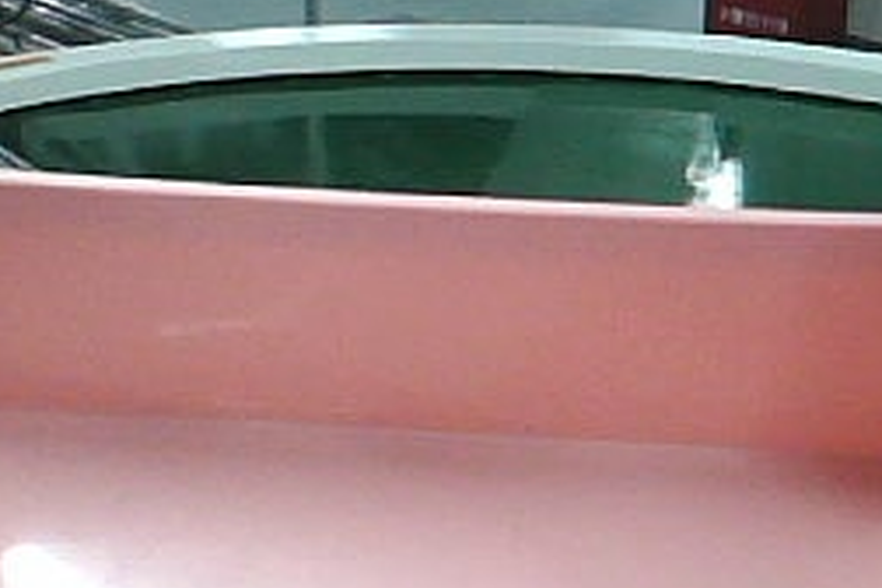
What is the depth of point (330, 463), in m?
0.51
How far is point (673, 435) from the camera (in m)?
0.51
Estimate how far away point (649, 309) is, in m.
0.46
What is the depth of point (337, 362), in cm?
48.9
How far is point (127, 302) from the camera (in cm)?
47.2
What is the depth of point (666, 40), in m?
1.74
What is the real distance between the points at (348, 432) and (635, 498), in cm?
8.7
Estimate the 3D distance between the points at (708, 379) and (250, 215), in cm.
13.7
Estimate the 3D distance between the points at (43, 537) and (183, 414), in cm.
5.5
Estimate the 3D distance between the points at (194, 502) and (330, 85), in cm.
130.9
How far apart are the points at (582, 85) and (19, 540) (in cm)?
135.8
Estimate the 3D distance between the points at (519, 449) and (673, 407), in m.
0.05
